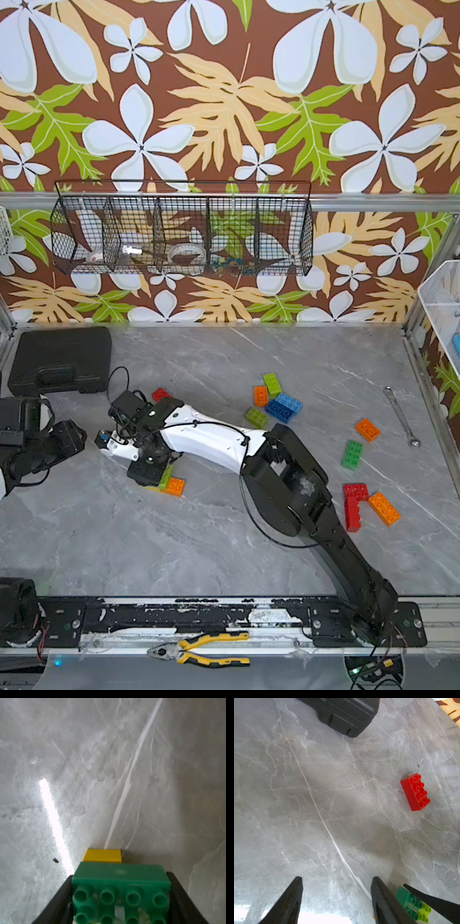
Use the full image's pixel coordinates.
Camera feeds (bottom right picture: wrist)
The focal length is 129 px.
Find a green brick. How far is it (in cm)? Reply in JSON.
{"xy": [409, 900], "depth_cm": 19.0}
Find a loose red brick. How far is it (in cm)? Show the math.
Position in the image: (415, 791)
Edge pixels: (409, 776), (422, 809)
Size in the image = √((422 - 409)² + (809 - 776)²) = 35 px
True size ≈ 6.5 cm
Depth = focal length × true size / size in the image = 129 × 6.5 / 35 = 24.0 cm
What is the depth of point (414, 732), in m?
0.295
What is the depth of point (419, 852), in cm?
26.7
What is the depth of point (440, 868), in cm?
28.9
